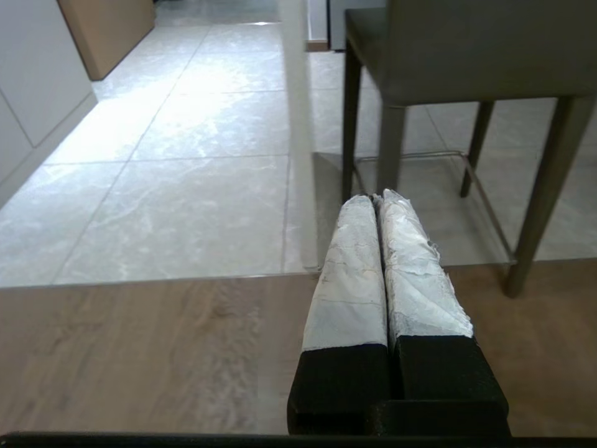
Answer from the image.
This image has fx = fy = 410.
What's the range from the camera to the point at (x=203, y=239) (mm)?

1200 mm

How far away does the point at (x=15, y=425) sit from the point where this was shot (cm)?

83.0 cm

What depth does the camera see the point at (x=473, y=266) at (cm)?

104.6 cm

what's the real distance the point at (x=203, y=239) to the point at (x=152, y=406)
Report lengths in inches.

19.1 in

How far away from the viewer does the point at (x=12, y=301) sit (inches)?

42.6 in

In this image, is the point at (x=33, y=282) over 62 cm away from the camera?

yes

